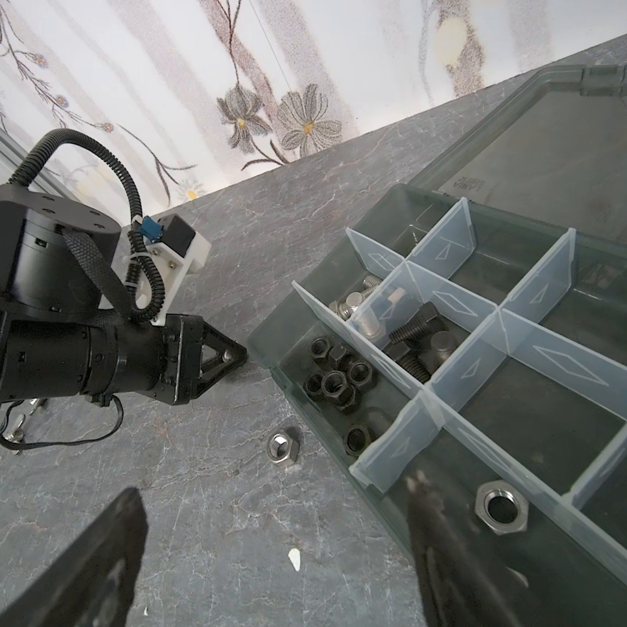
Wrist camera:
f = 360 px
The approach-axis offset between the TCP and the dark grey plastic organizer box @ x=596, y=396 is 9.1cm.
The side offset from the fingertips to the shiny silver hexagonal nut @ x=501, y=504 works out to 12.8cm right.
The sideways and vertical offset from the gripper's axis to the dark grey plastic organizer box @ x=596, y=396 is 17.9cm right and 4.4cm down.
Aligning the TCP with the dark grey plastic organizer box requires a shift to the right.
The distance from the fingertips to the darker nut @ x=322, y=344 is 23.0cm.
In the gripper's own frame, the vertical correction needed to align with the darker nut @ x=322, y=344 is 8.6cm down.
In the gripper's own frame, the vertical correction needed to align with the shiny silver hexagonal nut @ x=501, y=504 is 9.6cm down.
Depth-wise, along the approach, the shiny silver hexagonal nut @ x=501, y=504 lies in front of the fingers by 6.8cm.
